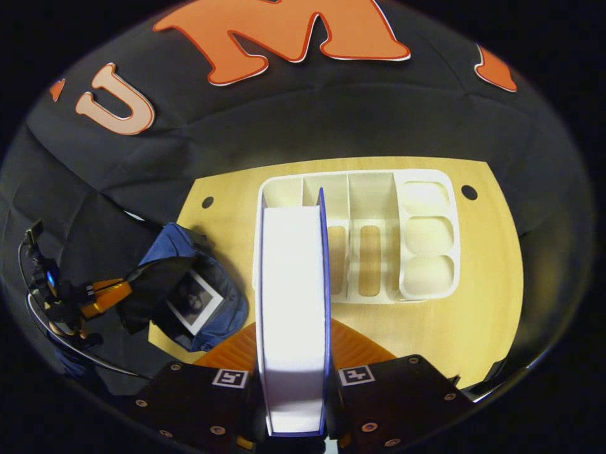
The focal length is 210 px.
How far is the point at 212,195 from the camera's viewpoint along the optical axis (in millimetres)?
712

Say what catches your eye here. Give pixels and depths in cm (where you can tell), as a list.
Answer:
- bookshelf (425, 233)
- open schoolbag (223, 302): 45.2 cm

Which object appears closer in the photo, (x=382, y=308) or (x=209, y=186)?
(x=382, y=308)

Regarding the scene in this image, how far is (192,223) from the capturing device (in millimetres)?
671

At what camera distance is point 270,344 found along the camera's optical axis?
0.091 m

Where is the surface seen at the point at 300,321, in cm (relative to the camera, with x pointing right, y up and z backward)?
(-0.1, -5.7, -9.7)

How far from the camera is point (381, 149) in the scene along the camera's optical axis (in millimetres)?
507

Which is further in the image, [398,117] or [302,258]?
[398,117]

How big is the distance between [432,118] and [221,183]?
29.13 inches

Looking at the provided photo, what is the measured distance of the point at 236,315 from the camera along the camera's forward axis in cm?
44.2

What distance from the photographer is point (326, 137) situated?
48.1 cm

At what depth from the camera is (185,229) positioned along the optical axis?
51.9 centimetres

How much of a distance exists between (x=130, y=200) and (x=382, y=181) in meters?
0.972

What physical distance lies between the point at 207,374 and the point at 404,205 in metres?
0.355

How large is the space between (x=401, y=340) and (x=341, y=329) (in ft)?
1.207

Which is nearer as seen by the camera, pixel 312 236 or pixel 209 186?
pixel 312 236

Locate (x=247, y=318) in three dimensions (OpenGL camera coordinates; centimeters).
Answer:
(-13.6, -26.1, -45.3)

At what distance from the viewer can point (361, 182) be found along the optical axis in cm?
35.7
